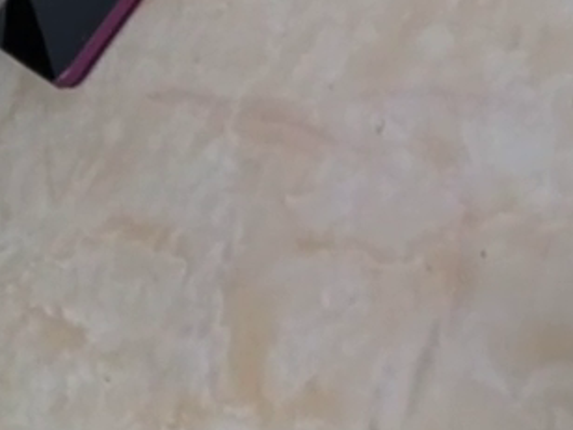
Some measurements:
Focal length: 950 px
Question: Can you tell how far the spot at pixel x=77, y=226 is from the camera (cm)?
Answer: 42.2 cm

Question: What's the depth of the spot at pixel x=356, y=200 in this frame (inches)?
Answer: 12.6 in

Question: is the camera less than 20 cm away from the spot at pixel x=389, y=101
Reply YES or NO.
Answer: NO

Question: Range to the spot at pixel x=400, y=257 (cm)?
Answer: 29.6 cm

